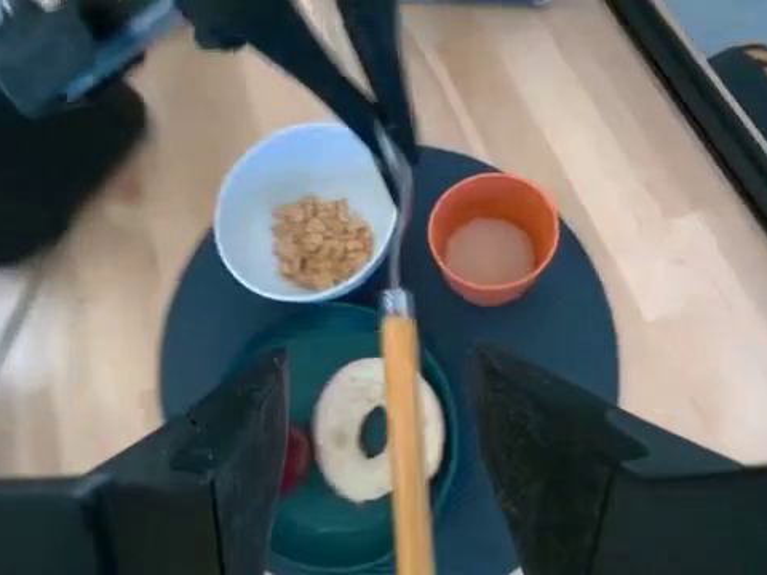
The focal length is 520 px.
What's the hand-relative offset to the teal plate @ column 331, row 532? Report lengths in mm. Move the gripper 3 mm left, 261 mm down and 212 mm forward.
What's the straight-line gap from fingertip to the small orange cup? Report lengths in mm. roughly 287 mm
